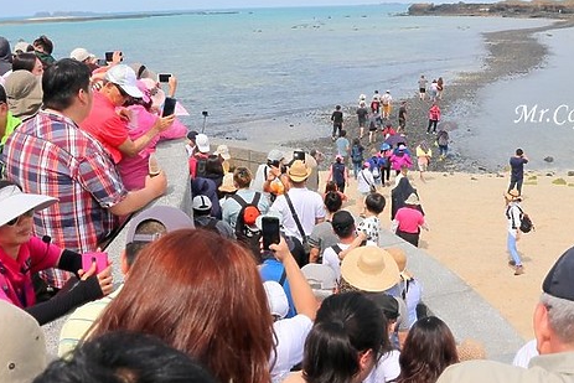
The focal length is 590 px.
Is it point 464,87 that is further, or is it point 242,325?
point 464,87

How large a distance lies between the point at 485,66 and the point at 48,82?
57742 mm

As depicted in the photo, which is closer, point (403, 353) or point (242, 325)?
point (242, 325)

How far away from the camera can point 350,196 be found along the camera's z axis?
1902 centimetres

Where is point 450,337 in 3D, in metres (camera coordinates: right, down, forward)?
(0.99, 0.89, 3.58)

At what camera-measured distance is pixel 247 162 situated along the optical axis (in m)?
12.4

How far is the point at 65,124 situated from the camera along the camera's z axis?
3.32 metres

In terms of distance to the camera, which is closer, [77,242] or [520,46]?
[77,242]

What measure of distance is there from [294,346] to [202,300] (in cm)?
166

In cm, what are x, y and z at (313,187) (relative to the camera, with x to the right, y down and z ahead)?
(42, -6, 955)

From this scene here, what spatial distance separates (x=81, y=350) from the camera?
109 centimetres

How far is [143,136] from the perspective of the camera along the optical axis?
4136 mm

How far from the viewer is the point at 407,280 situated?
5.47 metres

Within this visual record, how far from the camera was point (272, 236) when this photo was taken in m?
3.67

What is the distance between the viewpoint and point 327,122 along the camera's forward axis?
34.8 m

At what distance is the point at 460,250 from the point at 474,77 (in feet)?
130

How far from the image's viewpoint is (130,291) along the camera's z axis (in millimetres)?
1720

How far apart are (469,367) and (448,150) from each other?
2634 centimetres

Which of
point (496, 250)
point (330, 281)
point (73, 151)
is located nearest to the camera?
point (73, 151)

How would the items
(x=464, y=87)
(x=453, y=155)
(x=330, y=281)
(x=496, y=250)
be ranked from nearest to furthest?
(x=330, y=281) → (x=496, y=250) → (x=453, y=155) → (x=464, y=87)

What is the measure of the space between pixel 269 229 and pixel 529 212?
47.6 feet

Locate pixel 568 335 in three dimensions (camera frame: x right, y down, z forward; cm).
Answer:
(89, 46, 187)

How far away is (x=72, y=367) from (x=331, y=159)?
1005 inches
